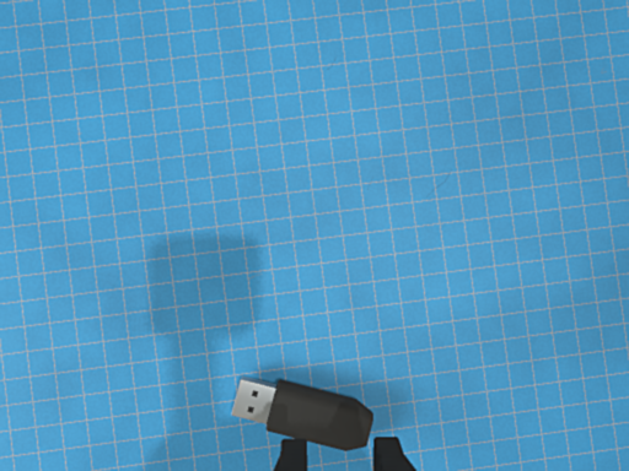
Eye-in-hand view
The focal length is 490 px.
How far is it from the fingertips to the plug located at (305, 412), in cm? 3.6
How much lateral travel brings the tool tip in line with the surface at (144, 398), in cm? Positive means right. -6.2
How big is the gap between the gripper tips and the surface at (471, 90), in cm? 12.6
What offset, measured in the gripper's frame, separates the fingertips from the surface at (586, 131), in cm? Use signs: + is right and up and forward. 9.1, 8.1, 6.2
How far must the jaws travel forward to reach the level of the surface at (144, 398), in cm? 4.5
